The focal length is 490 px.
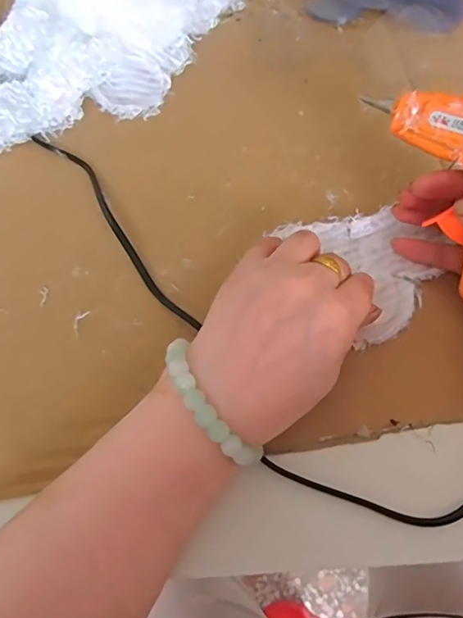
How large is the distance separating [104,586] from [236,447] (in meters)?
0.08

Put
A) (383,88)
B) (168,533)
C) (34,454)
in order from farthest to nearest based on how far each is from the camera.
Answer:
(383,88)
(34,454)
(168,533)

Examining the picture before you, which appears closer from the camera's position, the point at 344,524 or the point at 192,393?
the point at 192,393

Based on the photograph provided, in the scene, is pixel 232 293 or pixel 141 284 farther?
pixel 141 284

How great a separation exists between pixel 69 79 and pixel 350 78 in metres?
0.23

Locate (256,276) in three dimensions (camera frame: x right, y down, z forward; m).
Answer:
(0.013, -0.017, 0.254)

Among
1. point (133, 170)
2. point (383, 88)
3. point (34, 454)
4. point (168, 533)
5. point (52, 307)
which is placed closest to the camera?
point (168, 533)

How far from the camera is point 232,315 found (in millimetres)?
244

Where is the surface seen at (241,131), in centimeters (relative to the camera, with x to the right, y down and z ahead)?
(0.8, -13.9, 37.4)

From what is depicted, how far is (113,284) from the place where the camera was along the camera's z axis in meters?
0.32

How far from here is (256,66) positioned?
0.41 m

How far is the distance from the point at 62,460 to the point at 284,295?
0.16 meters

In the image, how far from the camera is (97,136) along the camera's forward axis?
0.37m

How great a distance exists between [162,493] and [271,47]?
37.9 centimetres

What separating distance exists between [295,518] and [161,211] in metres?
0.21

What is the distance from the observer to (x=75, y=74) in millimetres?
367

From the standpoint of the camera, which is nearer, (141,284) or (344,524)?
(344,524)

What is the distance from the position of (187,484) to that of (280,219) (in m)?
0.19

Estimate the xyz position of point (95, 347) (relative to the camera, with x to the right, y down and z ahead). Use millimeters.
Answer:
(-82, 23, 301)

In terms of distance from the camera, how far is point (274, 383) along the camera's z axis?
231 mm

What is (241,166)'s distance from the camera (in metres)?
0.36

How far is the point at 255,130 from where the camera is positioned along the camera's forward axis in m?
0.38

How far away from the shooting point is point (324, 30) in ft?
1.40
